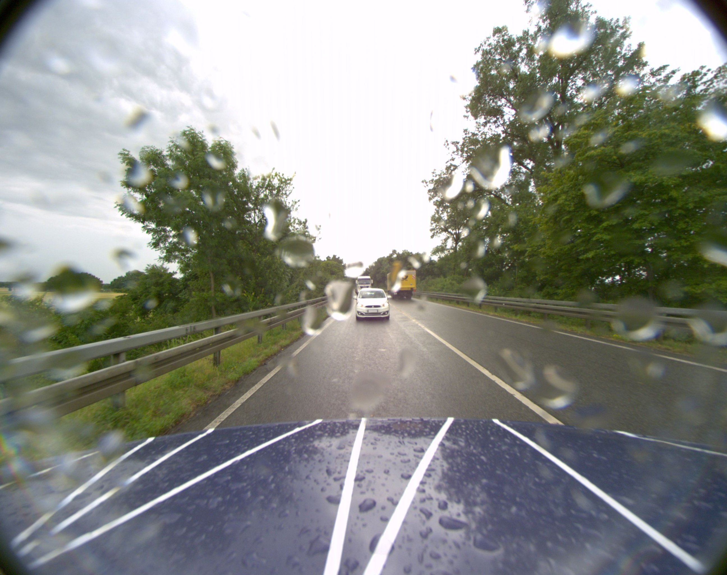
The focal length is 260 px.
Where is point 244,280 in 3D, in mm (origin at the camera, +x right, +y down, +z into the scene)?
(-6808, -535, 14454)

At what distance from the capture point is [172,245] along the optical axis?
440 inches

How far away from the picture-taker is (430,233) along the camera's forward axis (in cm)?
4977

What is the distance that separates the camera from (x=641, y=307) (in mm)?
8935

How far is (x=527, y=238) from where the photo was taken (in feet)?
53.1

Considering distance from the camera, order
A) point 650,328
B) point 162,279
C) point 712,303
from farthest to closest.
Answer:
1. point 162,279
2. point 712,303
3. point 650,328

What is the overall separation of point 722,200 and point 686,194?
87cm

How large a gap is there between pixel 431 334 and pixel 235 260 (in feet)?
32.5

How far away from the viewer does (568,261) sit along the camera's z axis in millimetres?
11789

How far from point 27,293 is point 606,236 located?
70.2 feet

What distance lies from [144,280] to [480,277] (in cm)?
2593

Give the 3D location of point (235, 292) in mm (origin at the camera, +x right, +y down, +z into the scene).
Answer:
(-6526, 120, 12837)

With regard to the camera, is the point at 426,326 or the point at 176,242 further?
the point at 176,242

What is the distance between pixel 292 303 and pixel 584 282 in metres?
15.5

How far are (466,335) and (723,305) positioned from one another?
266 inches

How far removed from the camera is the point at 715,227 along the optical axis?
326 inches

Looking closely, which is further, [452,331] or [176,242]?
[176,242]

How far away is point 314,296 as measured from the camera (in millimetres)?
21014

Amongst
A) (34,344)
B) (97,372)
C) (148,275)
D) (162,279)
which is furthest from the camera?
(148,275)

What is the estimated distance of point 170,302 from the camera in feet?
59.9

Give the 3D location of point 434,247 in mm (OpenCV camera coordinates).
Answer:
(14415, -8819, 52854)

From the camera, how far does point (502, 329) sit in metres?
9.44
